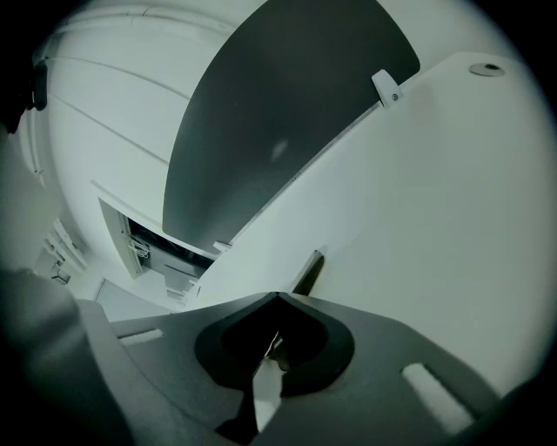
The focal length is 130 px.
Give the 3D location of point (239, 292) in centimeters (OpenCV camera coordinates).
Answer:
(-8.8, 15.0, 26.2)

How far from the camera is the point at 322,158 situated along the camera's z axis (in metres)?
0.22

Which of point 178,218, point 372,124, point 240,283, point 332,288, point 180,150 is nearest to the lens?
point 332,288

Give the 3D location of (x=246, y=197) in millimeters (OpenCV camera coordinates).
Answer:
(-75, -59, 288)

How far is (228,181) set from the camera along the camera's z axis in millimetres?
256

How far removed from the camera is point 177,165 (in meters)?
0.22

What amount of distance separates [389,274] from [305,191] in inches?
6.97

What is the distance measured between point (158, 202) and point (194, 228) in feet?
1.42

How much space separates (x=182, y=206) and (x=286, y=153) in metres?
0.29

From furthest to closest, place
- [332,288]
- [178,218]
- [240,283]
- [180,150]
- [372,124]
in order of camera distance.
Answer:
[178,218] → [240,283] → [180,150] → [372,124] → [332,288]

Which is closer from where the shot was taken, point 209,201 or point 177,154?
point 177,154

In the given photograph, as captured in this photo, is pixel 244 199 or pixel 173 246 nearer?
pixel 244 199

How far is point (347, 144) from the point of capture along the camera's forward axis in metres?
0.18

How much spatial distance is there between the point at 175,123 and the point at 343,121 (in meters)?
0.55

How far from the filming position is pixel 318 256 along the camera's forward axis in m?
0.15

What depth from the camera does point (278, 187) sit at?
0.27 meters

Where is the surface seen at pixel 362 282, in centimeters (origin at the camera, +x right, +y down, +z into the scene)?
(7.2, 5.2, 9.9)

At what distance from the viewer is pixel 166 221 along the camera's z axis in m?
0.34

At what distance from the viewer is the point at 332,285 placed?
120mm

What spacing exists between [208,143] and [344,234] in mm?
259

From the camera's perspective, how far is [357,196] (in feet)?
0.46

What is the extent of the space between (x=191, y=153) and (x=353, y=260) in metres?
0.31

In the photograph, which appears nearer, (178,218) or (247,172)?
(247,172)
